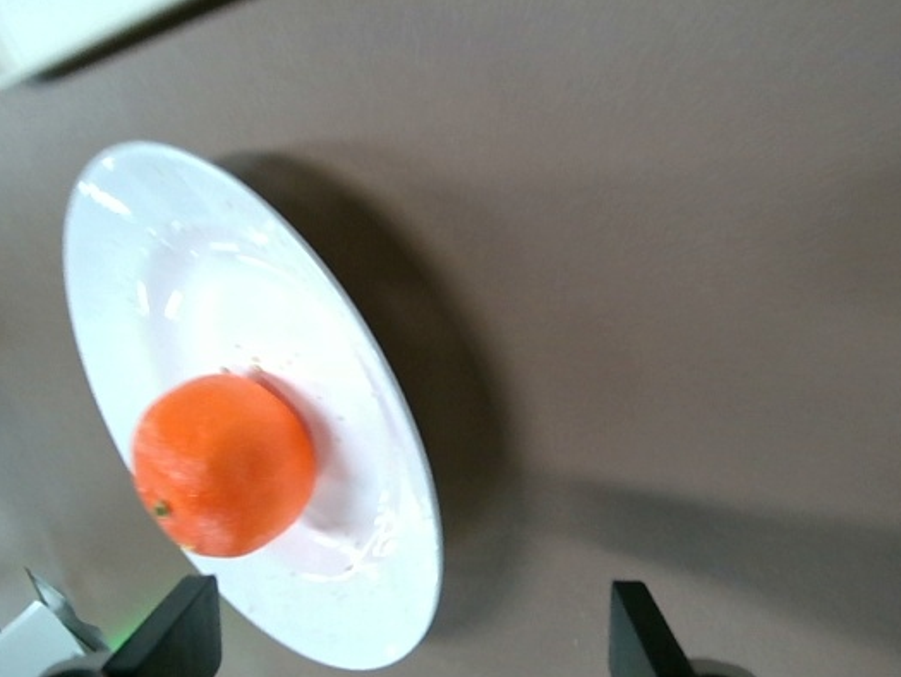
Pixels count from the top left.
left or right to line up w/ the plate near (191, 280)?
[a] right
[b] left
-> b
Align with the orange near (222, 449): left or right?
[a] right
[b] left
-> b
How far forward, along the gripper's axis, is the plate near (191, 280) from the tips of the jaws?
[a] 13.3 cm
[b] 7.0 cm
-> a
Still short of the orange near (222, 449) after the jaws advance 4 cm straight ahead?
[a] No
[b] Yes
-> b
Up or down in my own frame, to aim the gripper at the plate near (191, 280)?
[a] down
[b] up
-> b
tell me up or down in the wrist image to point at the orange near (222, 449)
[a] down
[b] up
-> b
